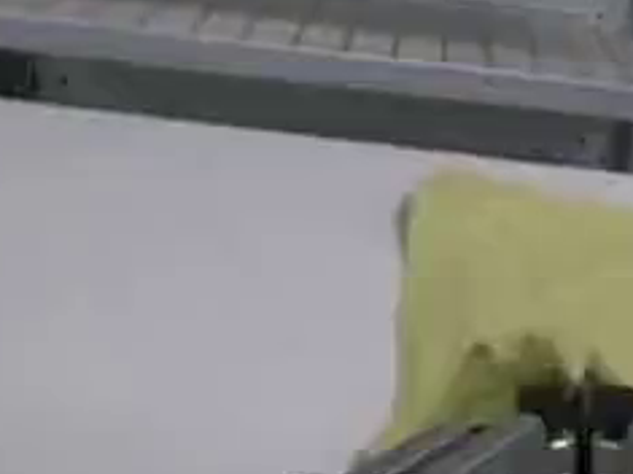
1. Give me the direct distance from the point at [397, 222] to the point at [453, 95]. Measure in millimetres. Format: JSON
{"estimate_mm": 566}
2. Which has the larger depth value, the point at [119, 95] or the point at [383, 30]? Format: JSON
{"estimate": "point at [119, 95]"}
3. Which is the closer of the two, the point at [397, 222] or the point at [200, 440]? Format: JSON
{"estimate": "point at [200, 440]"}
